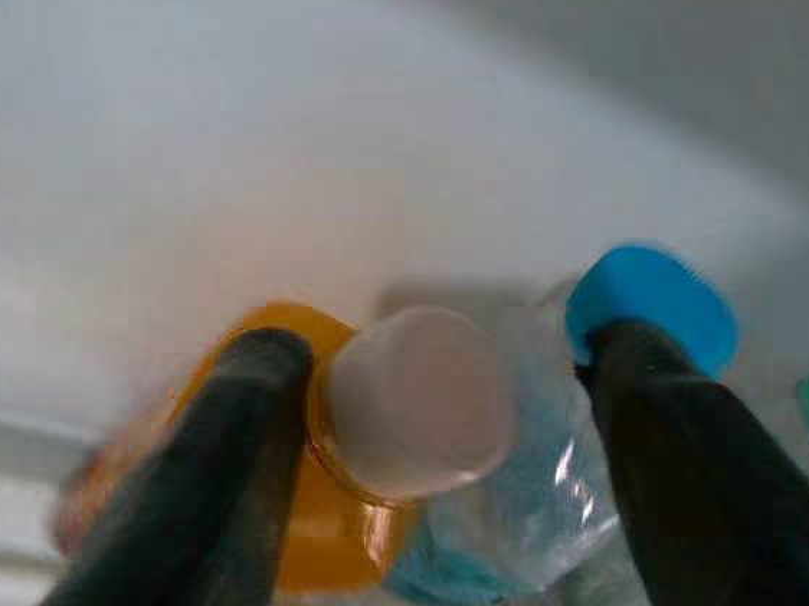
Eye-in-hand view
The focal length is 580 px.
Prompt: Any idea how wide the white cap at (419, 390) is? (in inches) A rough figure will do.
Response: About 1 inch, judging by the image.

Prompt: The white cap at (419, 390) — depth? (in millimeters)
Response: 79 millimeters.

